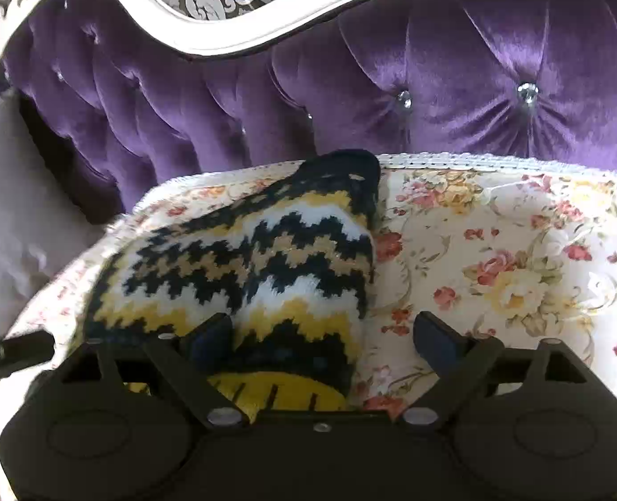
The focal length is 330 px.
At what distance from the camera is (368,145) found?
0.26 metres

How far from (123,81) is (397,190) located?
41.5 cm

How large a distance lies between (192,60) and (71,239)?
0.31 meters

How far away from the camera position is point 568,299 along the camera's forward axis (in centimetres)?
11.4

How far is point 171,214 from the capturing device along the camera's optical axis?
0.34 metres

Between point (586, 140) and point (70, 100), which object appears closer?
point (586, 140)

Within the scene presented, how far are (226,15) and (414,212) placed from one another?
31.9 cm

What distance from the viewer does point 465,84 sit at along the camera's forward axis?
182 millimetres

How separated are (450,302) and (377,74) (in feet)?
0.56

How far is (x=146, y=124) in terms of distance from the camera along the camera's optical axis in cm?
39.9

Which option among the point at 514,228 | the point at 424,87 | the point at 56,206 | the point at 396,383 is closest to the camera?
the point at 396,383

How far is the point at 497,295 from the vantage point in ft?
0.44

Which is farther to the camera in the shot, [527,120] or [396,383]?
[527,120]

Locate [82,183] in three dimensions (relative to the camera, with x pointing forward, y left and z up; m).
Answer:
(0.464, 0.389, 0.112)

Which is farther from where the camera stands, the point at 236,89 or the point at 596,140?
the point at 236,89

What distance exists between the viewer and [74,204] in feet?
1.41

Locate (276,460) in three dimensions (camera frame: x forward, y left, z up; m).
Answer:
(0.047, 0.006, -0.035)

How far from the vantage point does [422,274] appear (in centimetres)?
15.9

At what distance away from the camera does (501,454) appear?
41 mm

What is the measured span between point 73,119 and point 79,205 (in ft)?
0.48

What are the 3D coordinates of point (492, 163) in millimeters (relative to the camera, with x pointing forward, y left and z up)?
(187, -119, 56)

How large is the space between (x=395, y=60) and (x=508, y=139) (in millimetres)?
96

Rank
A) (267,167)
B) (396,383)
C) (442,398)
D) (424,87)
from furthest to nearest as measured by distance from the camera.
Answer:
(267,167) > (424,87) > (396,383) > (442,398)
